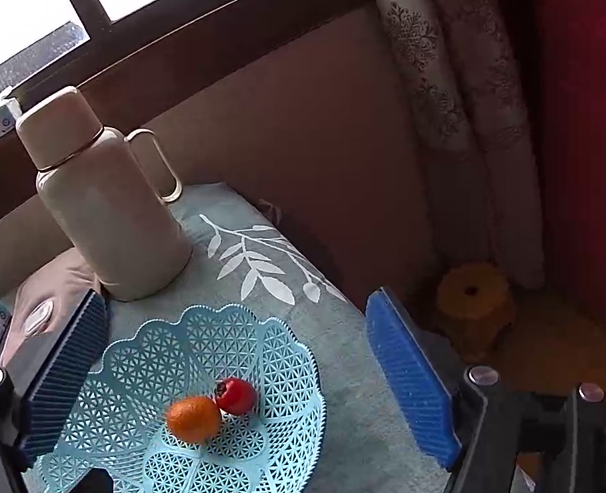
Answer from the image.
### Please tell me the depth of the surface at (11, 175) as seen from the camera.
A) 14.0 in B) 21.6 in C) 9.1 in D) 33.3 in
B

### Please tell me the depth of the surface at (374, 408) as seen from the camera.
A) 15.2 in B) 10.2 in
B

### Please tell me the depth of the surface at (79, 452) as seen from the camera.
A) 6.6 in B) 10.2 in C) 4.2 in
B

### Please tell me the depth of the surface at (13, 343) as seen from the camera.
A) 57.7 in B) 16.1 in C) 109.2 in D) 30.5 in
B

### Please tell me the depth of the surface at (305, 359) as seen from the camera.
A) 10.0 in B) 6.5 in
A

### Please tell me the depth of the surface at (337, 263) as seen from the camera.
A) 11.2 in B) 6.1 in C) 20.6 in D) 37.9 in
D

